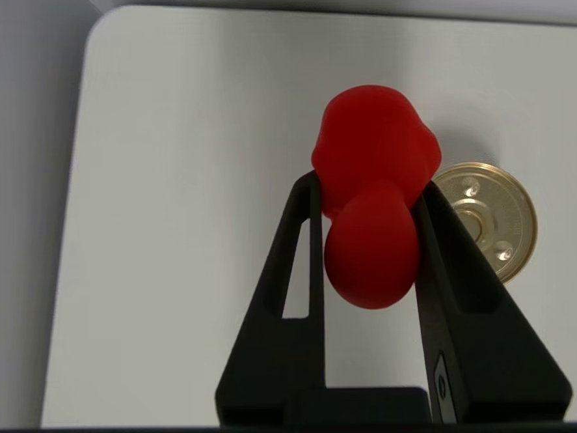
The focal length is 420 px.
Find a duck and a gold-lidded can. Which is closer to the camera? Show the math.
Duck: at (373, 196), depth ≈ 9.5 cm
Gold-lidded can: at (488, 219), depth ≈ 22.0 cm
Comparison: 9.5 < 22.0
Answer: duck
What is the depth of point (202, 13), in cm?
27.3
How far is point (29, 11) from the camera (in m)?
0.235
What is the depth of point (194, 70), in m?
0.270
